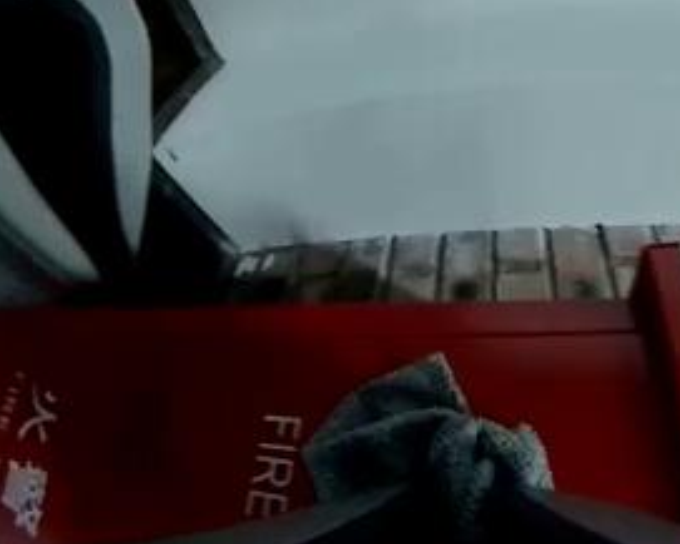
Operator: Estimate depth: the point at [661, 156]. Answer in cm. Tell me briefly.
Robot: In camera coordinates, the point at [661, 156] has a depth of 26.9 cm.
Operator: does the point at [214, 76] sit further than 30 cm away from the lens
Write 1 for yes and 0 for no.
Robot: 1
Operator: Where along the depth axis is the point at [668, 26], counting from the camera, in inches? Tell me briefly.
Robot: The camera sees the point at [668, 26] at a depth of 9.5 in.
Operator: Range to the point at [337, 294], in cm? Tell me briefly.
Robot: The camera is separated from the point at [337, 294] by 44.5 cm.
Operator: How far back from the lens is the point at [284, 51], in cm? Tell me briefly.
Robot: The point at [284, 51] is at a depth of 46.1 cm.
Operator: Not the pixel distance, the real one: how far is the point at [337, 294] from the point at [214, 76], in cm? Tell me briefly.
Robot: A string stretched from the point at [337, 294] to the point at [214, 76] would measure 33.8 cm.
